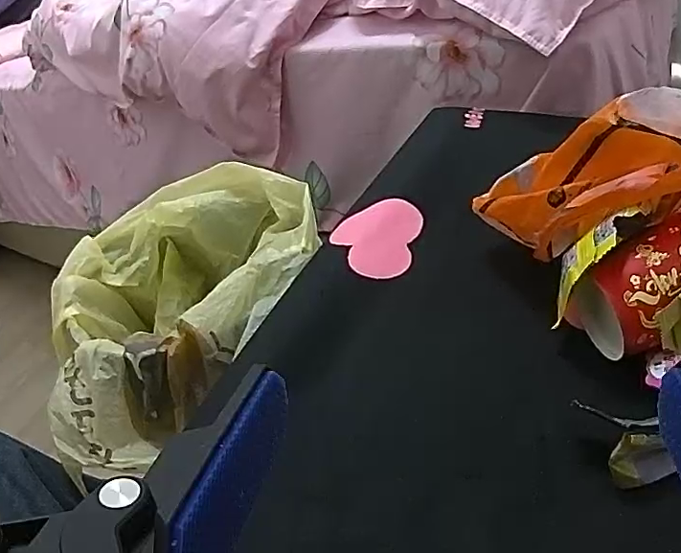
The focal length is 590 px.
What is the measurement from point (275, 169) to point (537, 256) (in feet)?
1.621

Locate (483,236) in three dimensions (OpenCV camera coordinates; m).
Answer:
(0.096, -0.027, 0.389)

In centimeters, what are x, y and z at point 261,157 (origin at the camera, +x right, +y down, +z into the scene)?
(-10.6, -15.2, 76.3)

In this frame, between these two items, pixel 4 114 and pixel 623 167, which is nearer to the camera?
pixel 623 167

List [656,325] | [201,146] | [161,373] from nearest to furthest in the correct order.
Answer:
1. [656,325]
2. [161,373]
3. [201,146]

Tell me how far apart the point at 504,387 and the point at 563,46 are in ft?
1.299

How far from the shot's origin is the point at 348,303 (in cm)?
35.4

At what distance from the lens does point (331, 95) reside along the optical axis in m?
0.699

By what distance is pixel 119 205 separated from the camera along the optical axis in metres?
1.108

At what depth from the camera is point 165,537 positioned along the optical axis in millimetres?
77

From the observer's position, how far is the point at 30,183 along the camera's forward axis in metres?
1.314

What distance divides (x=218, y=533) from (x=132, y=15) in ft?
2.545

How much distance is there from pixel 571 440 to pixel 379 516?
9.5cm

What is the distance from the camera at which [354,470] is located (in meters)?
0.263

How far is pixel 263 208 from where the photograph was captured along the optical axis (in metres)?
0.501

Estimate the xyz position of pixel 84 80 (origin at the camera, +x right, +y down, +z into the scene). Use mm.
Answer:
(-439, -306, 883)

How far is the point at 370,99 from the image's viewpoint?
0.674 meters

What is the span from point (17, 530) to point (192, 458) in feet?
0.112

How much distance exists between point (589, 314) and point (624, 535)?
0.391 ft

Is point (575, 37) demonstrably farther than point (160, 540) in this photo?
Yes

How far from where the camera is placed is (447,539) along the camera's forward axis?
8.95 inches

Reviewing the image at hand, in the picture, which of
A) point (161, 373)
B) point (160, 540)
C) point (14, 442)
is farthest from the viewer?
point (14, 442)

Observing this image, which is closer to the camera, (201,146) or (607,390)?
(607,390)
